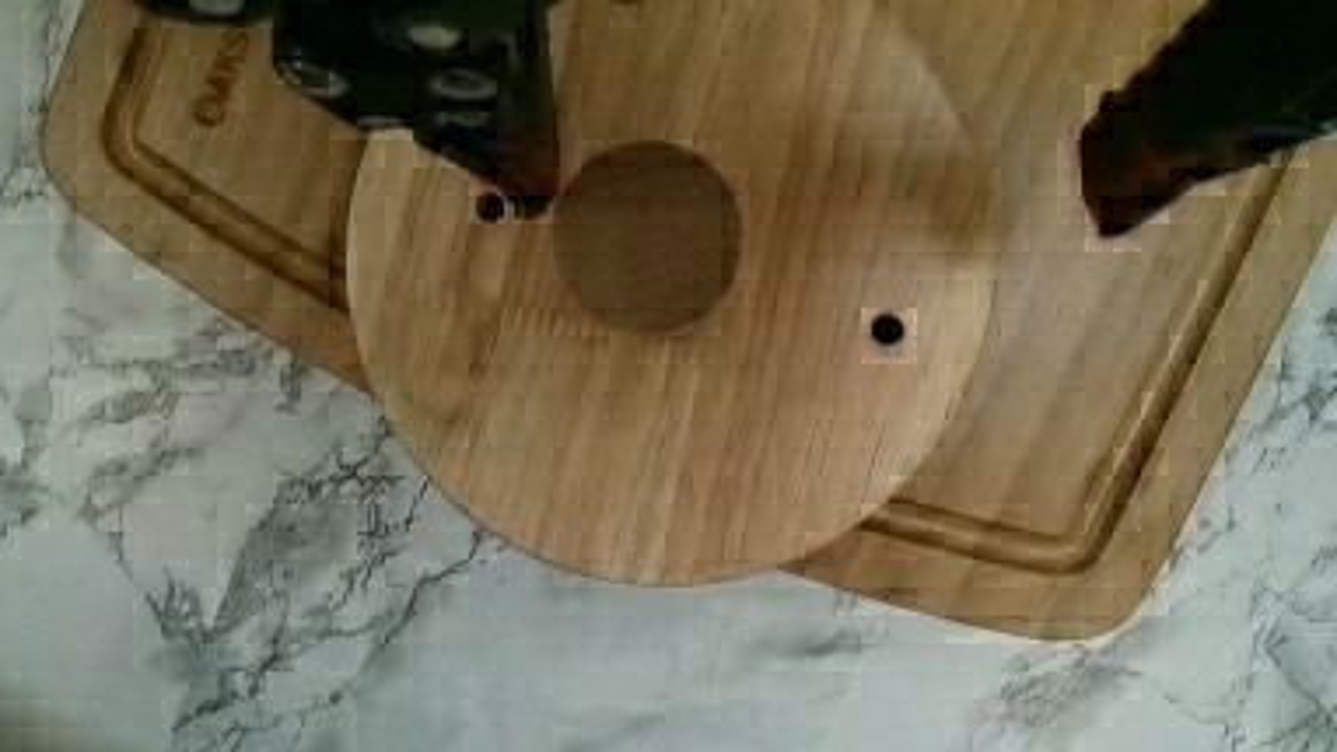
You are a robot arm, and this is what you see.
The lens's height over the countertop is 11.1 inches.
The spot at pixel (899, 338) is 2.3 inches above the countertop.
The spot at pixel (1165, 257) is 0.6 inches above the countertop.
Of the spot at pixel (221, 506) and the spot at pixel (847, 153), the spot at pixel (221, 506) is lower.
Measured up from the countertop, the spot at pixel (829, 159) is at 2.6 inches.
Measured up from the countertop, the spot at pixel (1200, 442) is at 0.6 inches.
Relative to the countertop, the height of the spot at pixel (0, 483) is 0.0 inches.
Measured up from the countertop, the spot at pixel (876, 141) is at 2.6 inches.
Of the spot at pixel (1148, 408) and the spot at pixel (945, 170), the spot at pixel (1148, 408) is lower.
